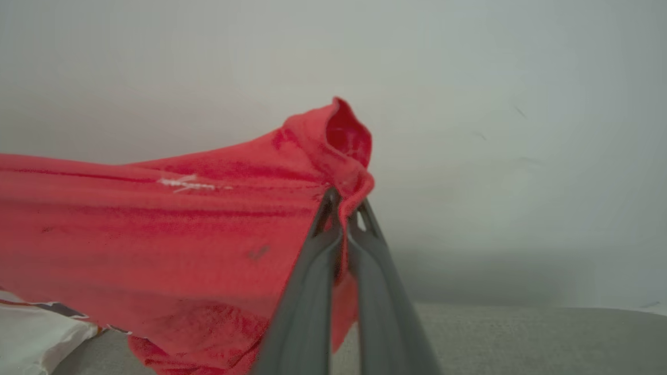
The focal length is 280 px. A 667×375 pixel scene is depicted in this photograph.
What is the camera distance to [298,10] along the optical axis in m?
0.210

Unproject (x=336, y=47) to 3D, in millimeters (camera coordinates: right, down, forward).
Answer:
(2, -105, 207)

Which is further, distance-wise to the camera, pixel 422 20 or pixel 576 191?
pixel 576 191

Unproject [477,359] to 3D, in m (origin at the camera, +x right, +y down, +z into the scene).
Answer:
(0.114, 0.138, 0.220)

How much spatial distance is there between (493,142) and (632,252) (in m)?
0.318

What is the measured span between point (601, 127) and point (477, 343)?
0.223 meters

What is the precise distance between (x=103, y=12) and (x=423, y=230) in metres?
0.389

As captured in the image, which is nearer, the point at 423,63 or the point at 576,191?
the point at 423,63

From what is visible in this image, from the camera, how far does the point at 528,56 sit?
0.203m

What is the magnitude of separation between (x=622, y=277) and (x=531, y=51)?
1.419ft

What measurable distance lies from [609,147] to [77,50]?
475mm

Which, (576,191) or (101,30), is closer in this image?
(101,30)

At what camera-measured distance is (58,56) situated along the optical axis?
0.219 meters

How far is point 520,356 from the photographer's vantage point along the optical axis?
220 millimetres

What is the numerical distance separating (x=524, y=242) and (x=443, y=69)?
0.878ft

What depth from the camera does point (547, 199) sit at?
301 millimetres

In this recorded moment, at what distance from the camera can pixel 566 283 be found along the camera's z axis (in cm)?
41.1

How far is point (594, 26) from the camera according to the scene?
18.8cm

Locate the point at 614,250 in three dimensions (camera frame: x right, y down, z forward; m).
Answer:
(0.385, 0.087, 0.361)

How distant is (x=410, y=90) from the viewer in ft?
0.745

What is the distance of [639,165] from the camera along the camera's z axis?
26.4 centimetres
